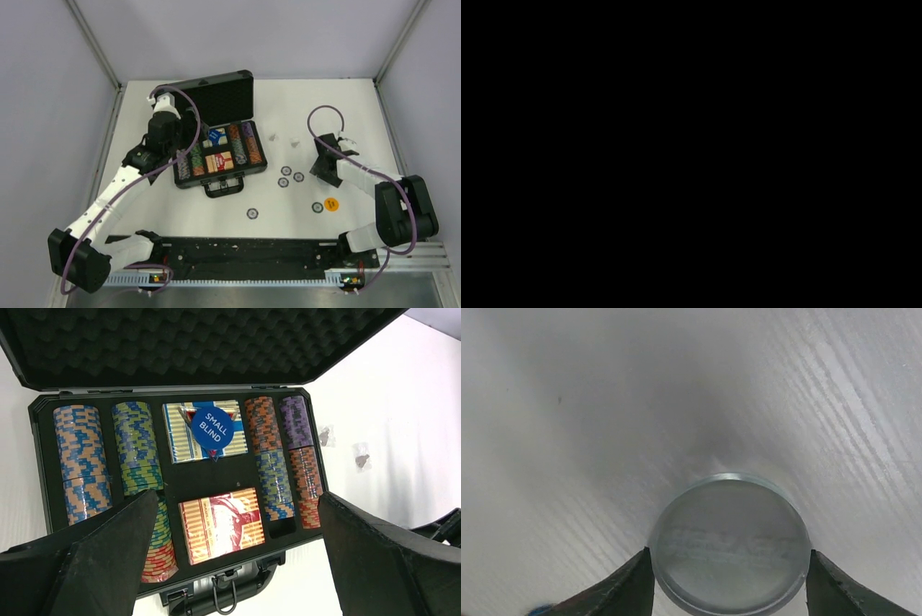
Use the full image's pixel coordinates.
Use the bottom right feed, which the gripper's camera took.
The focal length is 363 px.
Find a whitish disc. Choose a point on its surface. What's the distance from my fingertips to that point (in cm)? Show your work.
Where the fingertips would meet: pixel (733, 559), depth ≈ 14.9 cm
Whitish disc: pixel (729, 533), depth ≈ 14.1 cm
Forward = object depth − fingertip depth = 14.1 − 14.9 = -0.8 cm
Right of the fingertips ≈ -0.1 cm
Down from the fingertips ≈ -1.1 cm
Total distance = √(forward² + right² + down²) = √((-0.8)² + (-0.1)² + (-1.1)²) = 1.4 cm
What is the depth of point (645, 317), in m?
0.12
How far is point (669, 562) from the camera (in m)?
0.15
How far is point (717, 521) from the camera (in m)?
0.14
